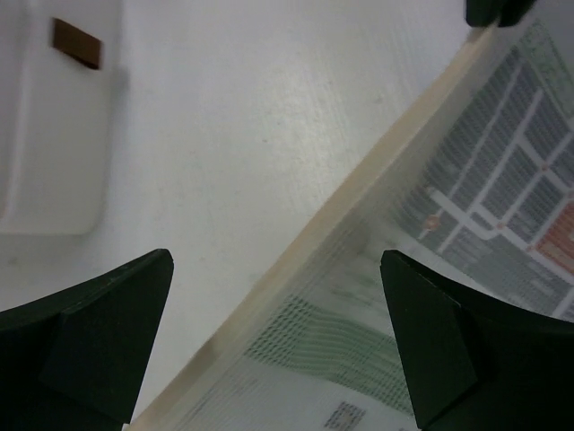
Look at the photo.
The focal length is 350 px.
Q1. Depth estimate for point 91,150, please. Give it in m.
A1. 0.257 meters

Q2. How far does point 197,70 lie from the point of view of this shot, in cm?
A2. 27.9 centimeters

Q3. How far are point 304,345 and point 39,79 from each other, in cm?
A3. 22.5 centimeters

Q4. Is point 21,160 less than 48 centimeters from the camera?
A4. yes

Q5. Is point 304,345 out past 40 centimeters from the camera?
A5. no

